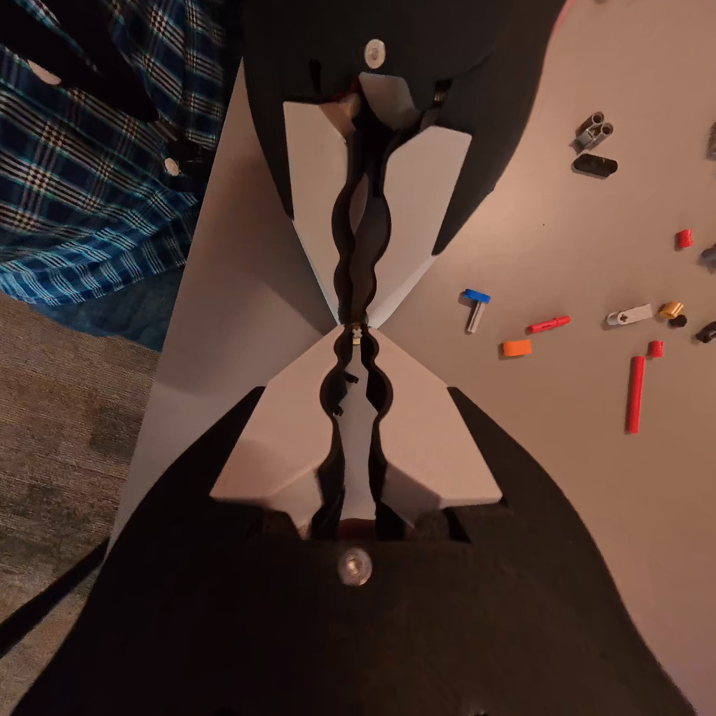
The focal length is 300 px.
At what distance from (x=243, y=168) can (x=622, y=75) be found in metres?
0.225

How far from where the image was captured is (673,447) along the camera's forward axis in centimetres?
19.1

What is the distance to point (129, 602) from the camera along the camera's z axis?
4.8 cm

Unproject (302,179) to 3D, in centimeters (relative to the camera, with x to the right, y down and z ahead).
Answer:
(-2.2, -7.0, 11.7)

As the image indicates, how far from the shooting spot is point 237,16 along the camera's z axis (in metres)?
0.207

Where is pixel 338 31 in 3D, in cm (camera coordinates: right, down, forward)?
(-0.5, -9.2, 8.4)

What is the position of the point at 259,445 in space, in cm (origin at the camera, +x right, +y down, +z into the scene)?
(-2.5, 2.2, 7.5)

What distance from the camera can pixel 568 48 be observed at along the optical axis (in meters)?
0.172

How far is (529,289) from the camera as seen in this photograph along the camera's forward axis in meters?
0.182

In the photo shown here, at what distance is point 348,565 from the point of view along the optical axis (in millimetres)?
51

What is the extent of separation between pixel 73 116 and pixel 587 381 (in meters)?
0.304

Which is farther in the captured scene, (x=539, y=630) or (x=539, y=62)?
(x=539, y=62)

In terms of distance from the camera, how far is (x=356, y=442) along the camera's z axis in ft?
0.608

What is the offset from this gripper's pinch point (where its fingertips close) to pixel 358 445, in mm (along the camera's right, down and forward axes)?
(0, 69, 33)

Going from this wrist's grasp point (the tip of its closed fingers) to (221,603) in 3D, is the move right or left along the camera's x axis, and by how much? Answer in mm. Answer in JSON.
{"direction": "left", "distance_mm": 21}

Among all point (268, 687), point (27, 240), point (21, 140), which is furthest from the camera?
point (27, 240)

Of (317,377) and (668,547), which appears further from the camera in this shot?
(668,547)

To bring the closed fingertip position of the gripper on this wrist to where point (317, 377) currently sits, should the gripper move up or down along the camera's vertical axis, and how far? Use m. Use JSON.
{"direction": "down", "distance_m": 0.021}

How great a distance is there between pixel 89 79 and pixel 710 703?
504mm

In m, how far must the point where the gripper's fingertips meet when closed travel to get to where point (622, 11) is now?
0.237

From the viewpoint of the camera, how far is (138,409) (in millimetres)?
928

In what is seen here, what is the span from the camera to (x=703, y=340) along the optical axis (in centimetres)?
18.2

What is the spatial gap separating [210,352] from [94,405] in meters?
1.045

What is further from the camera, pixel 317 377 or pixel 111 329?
pixel 111 329

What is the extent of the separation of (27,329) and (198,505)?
1271 mm

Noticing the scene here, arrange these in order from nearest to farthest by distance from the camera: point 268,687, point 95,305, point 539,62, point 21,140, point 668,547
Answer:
point 268,687
point 539,62
point 21,140
point 668,547
point 95,305

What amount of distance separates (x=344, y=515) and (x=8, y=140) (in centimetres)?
24.1
